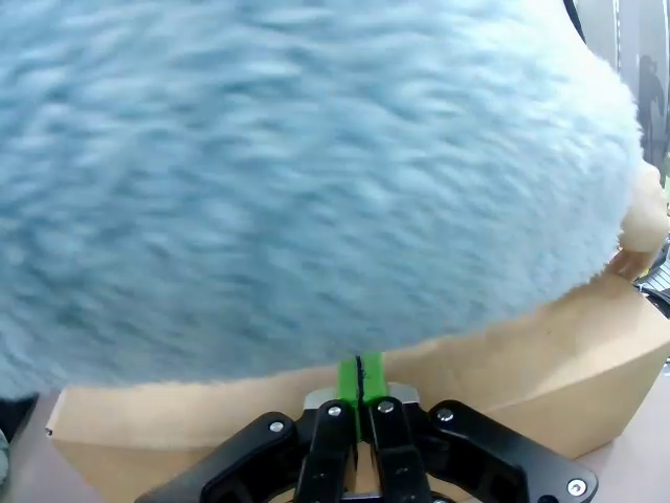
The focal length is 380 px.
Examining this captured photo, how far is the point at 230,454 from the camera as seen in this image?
8.9cm

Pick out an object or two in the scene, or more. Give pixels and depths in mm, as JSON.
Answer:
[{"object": "box", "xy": [544, 367], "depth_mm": 159}]

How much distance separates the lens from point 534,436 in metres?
0.158

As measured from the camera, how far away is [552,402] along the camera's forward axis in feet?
0.493

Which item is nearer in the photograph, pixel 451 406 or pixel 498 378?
pixel 451 406

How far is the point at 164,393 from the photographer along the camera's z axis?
0.159 m

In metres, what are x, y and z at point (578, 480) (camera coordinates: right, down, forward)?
(0.060, 0.054, 0.066)

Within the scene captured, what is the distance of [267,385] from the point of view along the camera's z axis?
0.166 meters

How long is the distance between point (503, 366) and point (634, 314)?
10.4cm

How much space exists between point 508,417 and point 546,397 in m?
0.021

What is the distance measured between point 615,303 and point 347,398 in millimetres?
189

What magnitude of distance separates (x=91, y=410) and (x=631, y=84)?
3.617 m

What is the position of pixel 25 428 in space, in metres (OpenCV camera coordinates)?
(-0.279, 0.156, 0.235)

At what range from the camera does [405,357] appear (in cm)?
17.6

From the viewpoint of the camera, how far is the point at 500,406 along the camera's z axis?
144 mm

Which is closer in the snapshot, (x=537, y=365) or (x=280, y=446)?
(x=280, y=446)

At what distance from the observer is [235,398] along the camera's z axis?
0.158 m
